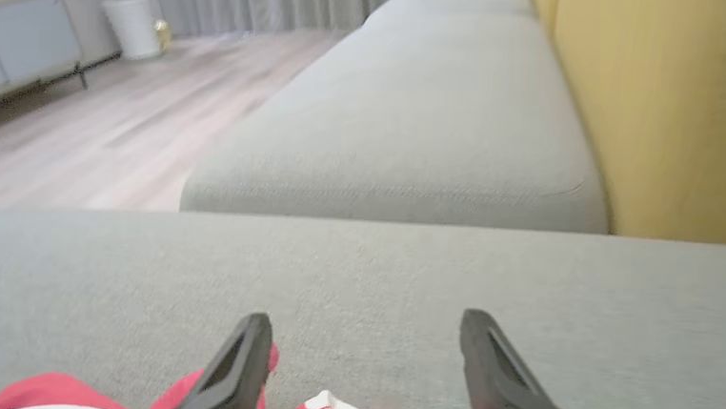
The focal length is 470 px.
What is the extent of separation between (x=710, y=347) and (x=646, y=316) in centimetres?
3.7

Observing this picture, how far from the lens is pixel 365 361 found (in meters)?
0.259

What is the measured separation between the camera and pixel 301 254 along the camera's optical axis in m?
0.378

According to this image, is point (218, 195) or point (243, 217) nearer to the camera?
point (243, 217)

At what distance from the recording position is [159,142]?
1843 mm

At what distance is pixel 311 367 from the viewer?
0.258 metres

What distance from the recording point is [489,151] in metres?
0.595

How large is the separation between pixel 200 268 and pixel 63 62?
2.777 meters

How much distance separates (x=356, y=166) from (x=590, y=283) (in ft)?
1.131

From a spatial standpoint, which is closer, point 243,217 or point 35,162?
point 243,217

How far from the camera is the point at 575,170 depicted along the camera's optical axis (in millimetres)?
575

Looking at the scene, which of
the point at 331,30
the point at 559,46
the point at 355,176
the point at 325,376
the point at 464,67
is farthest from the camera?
the point at 331,30

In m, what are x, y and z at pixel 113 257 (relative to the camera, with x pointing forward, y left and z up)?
(0.399, 0.215, -0.046)

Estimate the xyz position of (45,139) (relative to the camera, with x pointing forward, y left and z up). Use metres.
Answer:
(2.013, 1.341, 0.272)

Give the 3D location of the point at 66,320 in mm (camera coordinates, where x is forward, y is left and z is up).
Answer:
(319, 212, -81)

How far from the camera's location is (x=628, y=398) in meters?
0.225

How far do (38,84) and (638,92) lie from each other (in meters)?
3.201

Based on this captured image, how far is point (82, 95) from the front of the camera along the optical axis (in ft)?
8.731

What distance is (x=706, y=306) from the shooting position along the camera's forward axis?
290mm

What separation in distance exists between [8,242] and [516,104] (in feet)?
2.163

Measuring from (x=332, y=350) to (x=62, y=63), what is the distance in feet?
9.553

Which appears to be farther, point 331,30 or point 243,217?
point 331,30

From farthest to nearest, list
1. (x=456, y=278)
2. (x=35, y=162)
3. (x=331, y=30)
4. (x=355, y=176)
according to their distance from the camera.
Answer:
(x=331, y=30) > (x=35, y=162) > (x=355, y=176) > (x=456, y=278)
